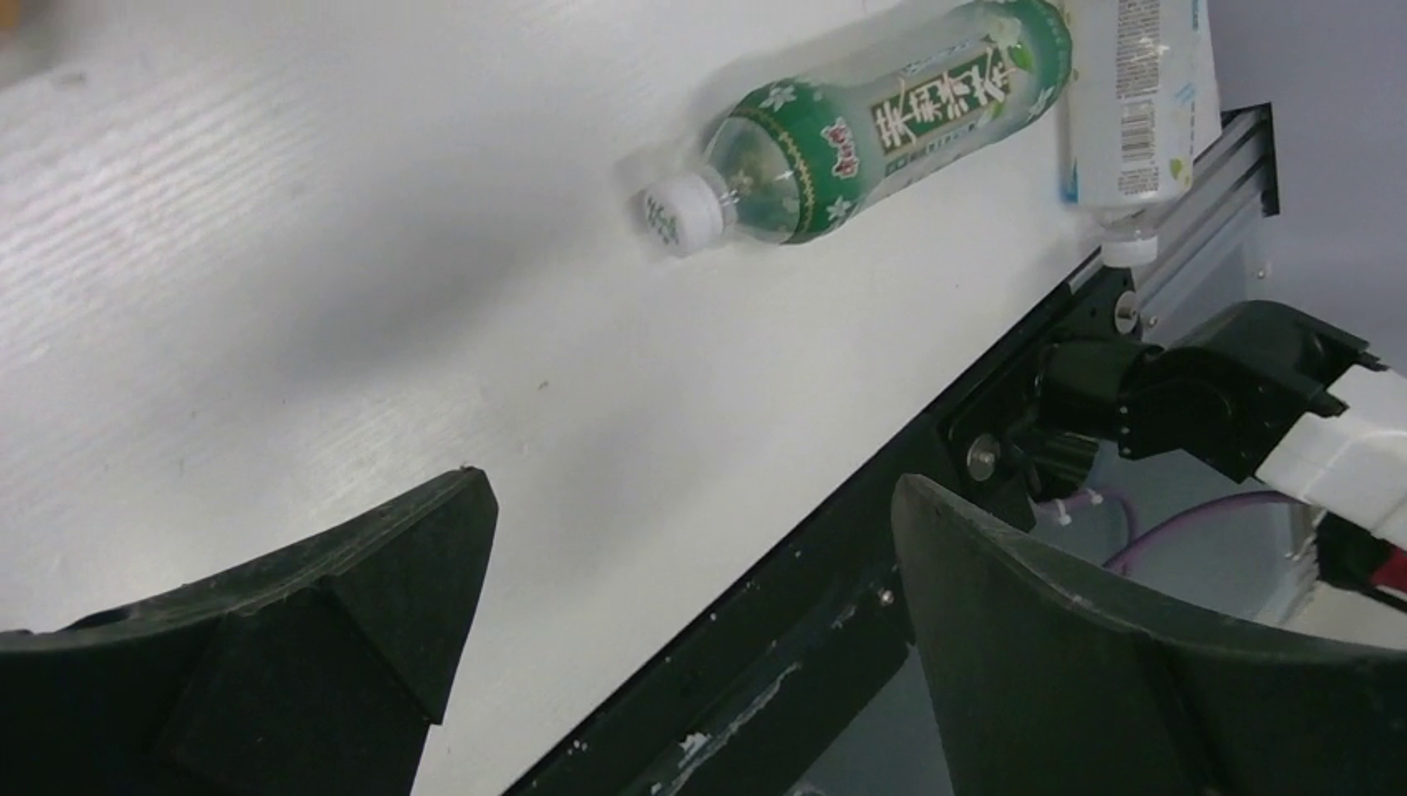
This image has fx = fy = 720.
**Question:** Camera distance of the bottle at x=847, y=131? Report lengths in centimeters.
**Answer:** 27.4 centimeters

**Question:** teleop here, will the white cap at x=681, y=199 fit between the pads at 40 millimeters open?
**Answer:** yes

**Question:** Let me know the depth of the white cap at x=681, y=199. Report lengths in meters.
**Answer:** 0.265 meters

